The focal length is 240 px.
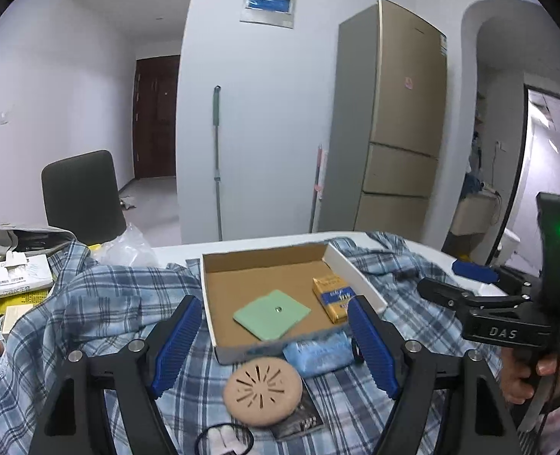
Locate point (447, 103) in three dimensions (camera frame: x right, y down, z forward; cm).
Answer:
(114.9, -85.9, 113.2)

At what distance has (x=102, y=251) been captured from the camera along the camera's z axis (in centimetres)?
32.0

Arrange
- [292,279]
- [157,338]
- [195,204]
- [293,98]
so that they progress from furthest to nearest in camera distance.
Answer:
[195,204] → [293,98] → [292,279] → [157,338]

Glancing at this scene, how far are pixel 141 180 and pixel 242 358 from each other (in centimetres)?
416.8

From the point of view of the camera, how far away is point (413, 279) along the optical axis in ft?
1.331

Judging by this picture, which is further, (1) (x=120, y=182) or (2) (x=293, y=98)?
(1) (x=120, y=182)

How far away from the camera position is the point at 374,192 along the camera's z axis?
111.6cm

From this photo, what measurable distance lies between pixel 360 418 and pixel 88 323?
342 millimetres

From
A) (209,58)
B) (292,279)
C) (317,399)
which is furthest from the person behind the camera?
(209,58)

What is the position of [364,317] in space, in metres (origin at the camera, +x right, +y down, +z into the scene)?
(0.038, 0.039, 0.094)

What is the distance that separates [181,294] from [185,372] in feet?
0.410

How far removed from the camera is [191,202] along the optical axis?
1392 mm

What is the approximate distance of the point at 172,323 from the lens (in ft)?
0.280

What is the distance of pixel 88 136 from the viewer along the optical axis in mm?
1796

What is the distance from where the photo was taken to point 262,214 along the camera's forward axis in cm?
155.1

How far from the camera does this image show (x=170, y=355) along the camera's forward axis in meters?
0.071

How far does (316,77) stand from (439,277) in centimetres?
135.1

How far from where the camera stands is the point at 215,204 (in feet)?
4.703

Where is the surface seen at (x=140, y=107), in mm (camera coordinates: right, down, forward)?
(-2301, -2019, 3023)

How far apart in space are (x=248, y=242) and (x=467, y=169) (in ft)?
5.864

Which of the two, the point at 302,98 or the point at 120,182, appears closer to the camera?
the point at 302,98

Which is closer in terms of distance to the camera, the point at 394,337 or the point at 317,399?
the point at 394,337

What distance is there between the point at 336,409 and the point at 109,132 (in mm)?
3480
